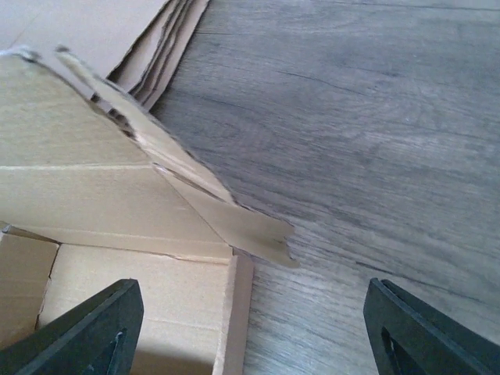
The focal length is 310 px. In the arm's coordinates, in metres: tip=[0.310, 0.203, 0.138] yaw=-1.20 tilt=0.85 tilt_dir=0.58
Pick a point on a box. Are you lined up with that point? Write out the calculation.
Box: pixel (108, 202)
Going straight down, the gripper lands at: (294, 305)
Error right in the picture ≈ -0.077 m
Error up in the picture ≈ 0.045 m
Picture right, in the arm's axes = (cos(yaw), sin(yaw)) = (cos(-1.20), sin(-1.20)) = (0.362, -0.932)
Picture up, in the arm's axes = (-sin(yaw), cos(yaw)) = (0.932, 0.362)
Move = error right × picture right + error up × picture up = -0.077 × (0.362, -0.932) + 0.045 × (0.932, 0.362) = (0.014, 0.088) m
Target = tip + move = (0.310, 0.203) + (0.014, 0.088) = (0.324, 0.291) m
Length of the move = √(0.014² + 0.088²) = 0.089 m
Lined up (within 0.02 m)? 0.089 ≥ 0.02, so no
